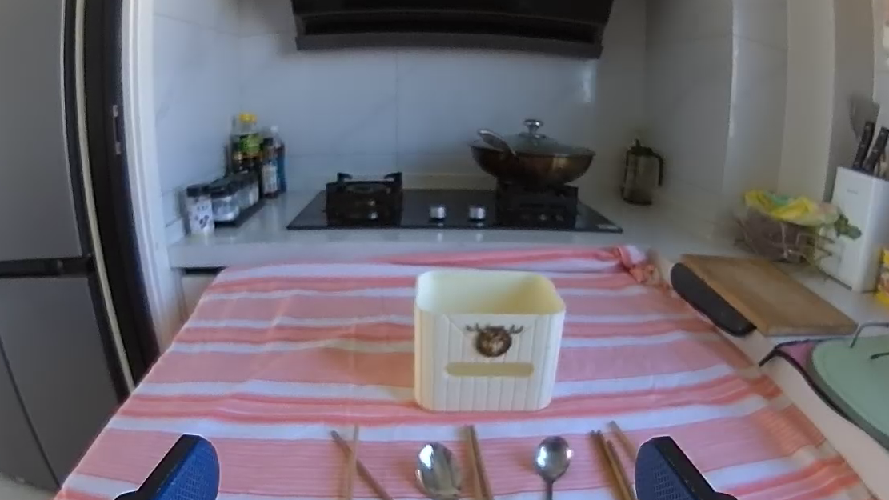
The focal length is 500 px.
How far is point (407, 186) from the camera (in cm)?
147.1
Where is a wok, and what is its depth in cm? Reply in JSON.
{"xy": [534, 161], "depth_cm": 106.1}
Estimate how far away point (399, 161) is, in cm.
144.3
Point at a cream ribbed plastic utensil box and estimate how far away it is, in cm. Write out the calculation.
Position in the image: (490, 330)
Opposite edges: (414, 340), (560, 340)
Span in pixels = 560 - 414 = 146 px
Real span ~ 15.4 cm
Depth = focal length * real span / span in pixels = 500 * 15.4 / 146 = 52.7 cm
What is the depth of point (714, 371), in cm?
58.8
